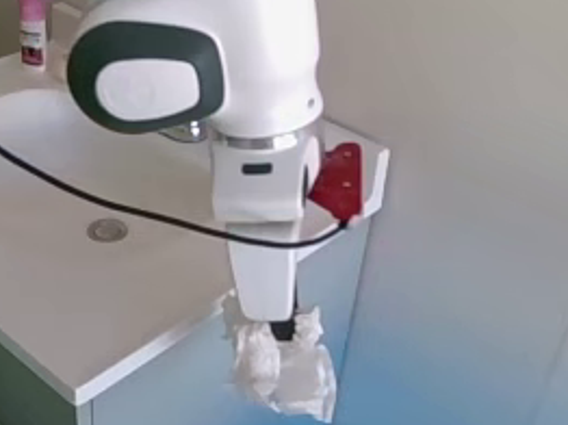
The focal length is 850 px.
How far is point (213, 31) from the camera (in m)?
0.568
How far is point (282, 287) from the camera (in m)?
0.601
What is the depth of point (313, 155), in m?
0.614
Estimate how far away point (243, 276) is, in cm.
60.3
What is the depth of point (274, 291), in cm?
60.4
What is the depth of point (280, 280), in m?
0.598
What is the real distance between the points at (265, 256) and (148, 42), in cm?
16.7
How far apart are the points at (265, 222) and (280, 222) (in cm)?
1.1
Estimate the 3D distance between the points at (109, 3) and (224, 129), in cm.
12.0
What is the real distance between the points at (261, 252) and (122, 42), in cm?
17.2
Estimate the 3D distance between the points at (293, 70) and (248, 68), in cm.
3.2
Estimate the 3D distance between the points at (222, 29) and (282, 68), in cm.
5.0
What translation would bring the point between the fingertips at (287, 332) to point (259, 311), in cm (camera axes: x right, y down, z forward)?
-3.8, -3.5, -13.4
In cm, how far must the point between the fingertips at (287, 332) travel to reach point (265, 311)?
14.4
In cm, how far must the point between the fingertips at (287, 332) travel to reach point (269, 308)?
14.6
